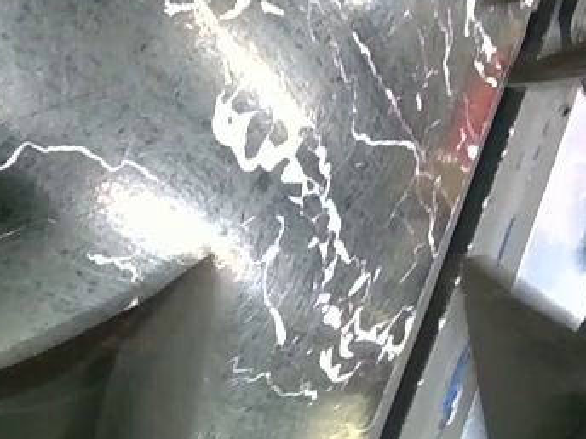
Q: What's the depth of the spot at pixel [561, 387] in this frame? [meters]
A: 0.086 meters
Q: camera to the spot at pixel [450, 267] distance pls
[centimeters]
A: 38.9 centimeters
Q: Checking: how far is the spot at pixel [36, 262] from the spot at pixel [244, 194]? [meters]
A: 0.069 meters
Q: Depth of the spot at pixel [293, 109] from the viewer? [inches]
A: 8.2 inches
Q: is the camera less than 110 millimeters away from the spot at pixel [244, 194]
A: no
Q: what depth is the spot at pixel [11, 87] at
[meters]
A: 0.131 meters
